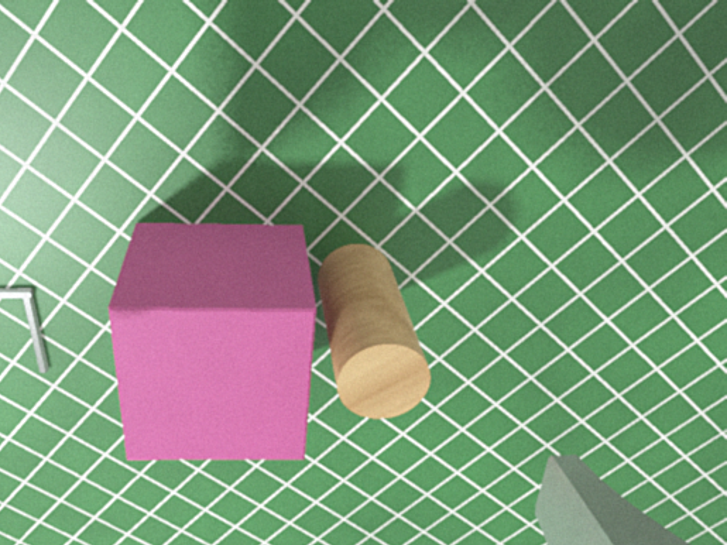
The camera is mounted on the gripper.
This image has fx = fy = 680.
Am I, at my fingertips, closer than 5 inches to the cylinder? Yes
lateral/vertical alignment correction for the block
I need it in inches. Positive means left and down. [+0.5, -0.2]
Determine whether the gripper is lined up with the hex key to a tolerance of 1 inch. No
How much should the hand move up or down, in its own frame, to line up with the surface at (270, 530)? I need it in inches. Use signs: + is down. +4.8
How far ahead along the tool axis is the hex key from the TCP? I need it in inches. 3.8
